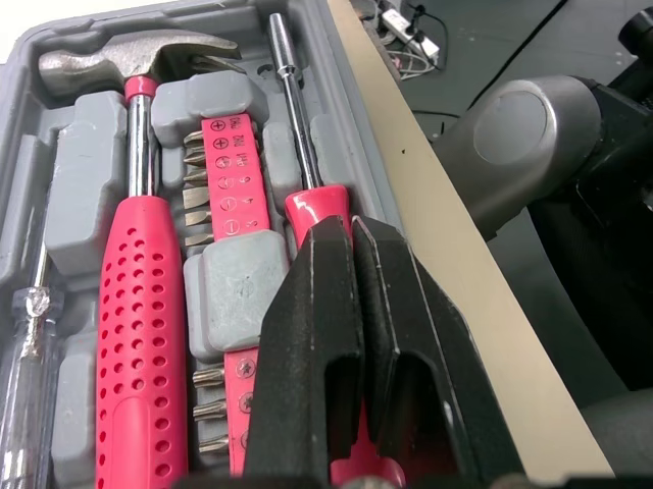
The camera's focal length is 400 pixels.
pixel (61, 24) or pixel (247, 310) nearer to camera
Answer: pixel (247, 310)
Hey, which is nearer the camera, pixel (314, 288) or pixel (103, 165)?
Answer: pixel (314, 288)
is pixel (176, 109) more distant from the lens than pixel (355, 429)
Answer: Yes
